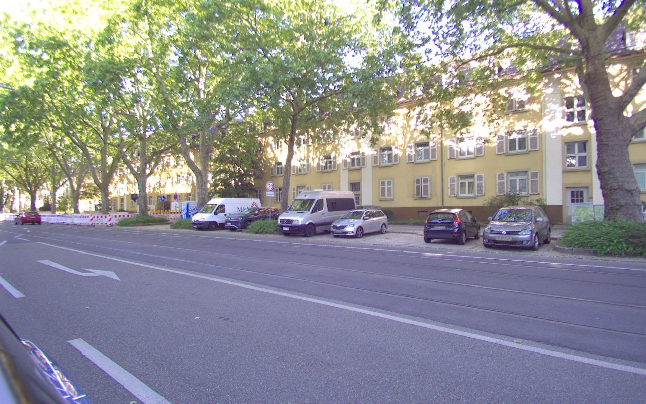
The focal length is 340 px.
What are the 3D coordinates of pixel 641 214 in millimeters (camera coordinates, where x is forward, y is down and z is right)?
(11217, 438, 10818)

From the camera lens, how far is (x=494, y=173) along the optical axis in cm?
2471

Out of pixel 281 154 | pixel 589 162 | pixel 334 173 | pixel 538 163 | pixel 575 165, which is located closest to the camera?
pixel 589 162

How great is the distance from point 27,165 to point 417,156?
64.0 meters

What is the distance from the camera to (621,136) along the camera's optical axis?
1162cm

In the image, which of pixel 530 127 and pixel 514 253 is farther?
pixel 530 127

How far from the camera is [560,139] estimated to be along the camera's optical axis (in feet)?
72.6

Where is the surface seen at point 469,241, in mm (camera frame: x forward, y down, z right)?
(15172, 1806, 6834)

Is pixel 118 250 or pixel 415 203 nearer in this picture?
pixel 118 250

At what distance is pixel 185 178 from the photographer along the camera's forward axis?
50490 mm

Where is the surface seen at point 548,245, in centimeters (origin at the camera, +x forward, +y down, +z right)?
(1336, 172, 918)

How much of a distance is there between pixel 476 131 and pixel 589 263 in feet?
62.2

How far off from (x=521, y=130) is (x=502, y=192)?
4421mm

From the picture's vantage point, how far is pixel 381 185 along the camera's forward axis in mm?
30486

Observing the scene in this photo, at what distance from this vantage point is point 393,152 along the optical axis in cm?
2977

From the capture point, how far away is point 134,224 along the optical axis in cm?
3264

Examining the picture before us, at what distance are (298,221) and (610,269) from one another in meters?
13.1

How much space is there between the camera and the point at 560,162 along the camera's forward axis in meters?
22.1

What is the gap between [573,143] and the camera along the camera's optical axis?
878 inches

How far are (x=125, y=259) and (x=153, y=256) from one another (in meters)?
0.77

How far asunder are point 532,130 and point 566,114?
201 cm

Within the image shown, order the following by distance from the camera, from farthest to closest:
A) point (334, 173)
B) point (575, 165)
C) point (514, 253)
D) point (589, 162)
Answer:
1. point (334, 173)
2. point (575, 165)
3. point (589, 162)
4. point (514, 253)

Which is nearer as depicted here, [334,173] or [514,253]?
[514,253]
